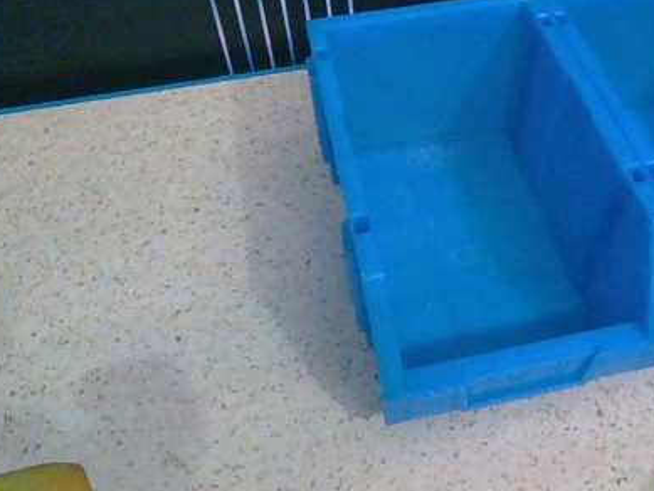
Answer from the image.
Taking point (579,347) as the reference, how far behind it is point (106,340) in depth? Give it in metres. about 0.105 m
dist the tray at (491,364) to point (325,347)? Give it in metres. about 0.117 m
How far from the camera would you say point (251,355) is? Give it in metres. about 0.405 m
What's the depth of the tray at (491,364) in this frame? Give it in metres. about 0.320 m
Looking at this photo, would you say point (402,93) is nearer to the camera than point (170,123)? yes
